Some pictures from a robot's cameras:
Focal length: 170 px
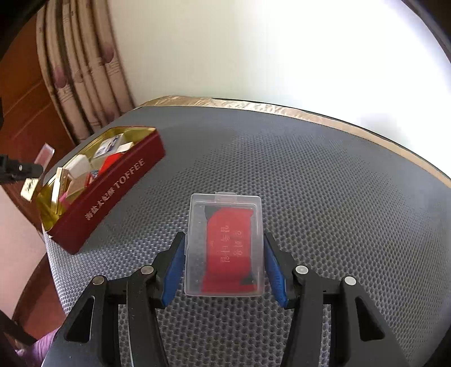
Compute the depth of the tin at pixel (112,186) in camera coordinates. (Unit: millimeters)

203 millimeters

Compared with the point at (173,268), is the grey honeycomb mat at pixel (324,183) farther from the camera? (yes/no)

Yes

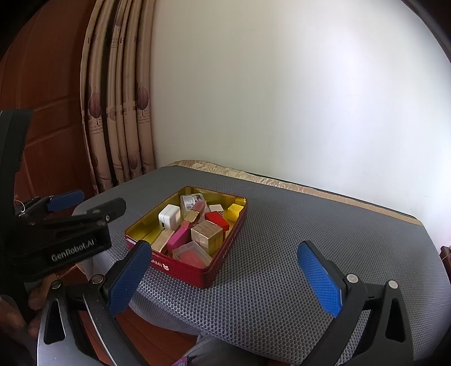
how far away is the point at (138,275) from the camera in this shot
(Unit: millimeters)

80 millimeters

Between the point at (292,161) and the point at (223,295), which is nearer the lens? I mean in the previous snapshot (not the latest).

The point at (223,295)

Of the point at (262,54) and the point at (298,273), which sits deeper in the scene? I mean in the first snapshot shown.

The point at (262,54)

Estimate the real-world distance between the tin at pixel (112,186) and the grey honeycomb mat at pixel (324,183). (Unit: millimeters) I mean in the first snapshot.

273 millimeters

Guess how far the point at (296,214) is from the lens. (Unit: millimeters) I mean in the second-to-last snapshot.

163 millimeters

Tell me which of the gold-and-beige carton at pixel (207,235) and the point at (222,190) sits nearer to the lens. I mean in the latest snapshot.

The gold-and-beige carton at pixel (207,235)

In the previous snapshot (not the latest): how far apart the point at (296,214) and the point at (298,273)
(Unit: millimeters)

102 millimeters

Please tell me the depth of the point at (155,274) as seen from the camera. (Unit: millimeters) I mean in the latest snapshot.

259 millimeters

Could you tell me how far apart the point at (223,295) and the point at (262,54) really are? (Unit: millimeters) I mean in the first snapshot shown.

491 millimeters

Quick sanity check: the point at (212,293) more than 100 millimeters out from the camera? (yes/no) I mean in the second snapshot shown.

Yes

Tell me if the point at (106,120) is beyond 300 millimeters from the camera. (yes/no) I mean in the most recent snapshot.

Yes

